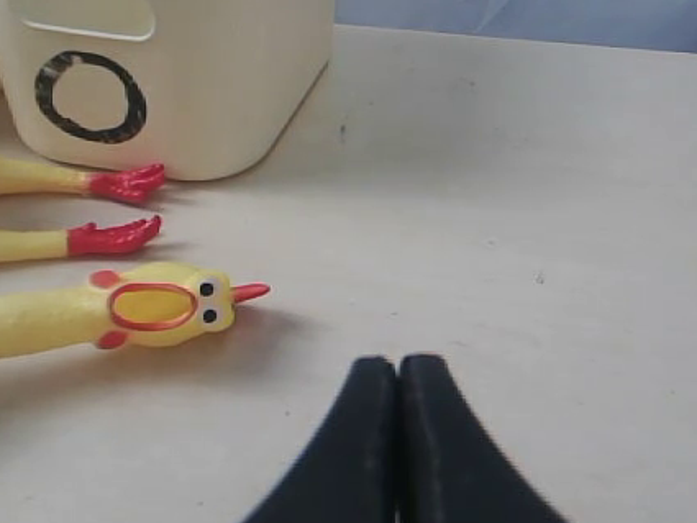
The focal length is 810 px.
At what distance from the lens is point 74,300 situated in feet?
1.126

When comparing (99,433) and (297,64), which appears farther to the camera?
(297,64)

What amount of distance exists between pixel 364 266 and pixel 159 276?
0.110 m

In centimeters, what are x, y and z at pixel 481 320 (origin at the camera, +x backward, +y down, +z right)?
(-38.9, 2.8, 6.4)

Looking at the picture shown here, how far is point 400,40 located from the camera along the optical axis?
2.111 feet

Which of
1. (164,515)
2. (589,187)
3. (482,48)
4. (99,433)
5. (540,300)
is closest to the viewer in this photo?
(164,515)

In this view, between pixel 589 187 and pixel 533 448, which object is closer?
pixel 533 448

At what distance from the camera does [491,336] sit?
0.380 meters

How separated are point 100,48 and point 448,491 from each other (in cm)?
39.3

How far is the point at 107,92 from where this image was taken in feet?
1.461

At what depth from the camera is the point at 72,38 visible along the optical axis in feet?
1.392

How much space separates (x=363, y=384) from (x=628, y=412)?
27.0cm

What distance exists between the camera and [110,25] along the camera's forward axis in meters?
0.428

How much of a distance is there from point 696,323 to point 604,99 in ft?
0.774

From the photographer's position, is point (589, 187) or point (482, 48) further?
point (482, 48)

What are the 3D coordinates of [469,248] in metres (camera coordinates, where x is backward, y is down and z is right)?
(-0.433, -0.007, 0.065)

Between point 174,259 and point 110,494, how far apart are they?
0.140 metres

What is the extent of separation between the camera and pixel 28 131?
485 millimetres

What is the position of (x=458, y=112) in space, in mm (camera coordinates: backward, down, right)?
(-552, -104, 76)

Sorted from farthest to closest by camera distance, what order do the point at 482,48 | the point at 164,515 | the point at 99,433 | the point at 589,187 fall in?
the point at 482,48 → the point at 589,187 → the point at 99,433 → the point at 164,515

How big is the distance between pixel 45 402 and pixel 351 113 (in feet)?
0.929

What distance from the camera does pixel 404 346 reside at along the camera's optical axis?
375mm

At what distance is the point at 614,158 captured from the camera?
507 mm
